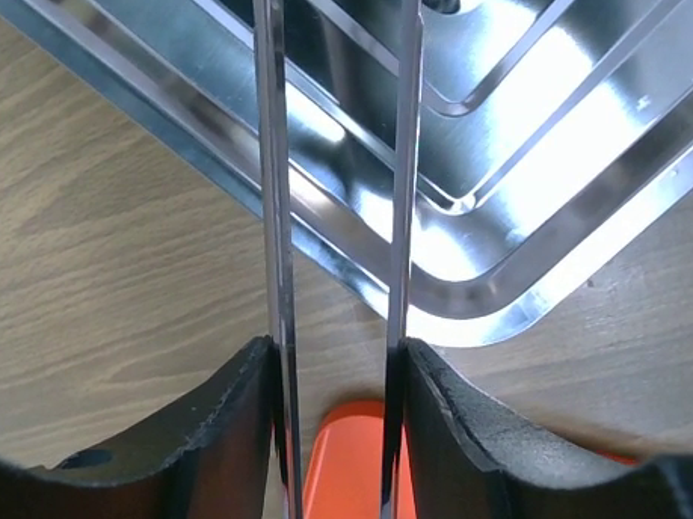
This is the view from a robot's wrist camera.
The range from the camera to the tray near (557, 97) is 187 mm.
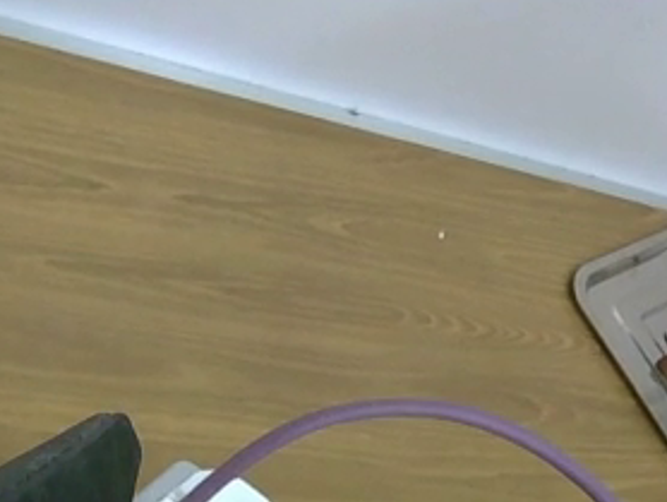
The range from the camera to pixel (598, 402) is 780 mm.
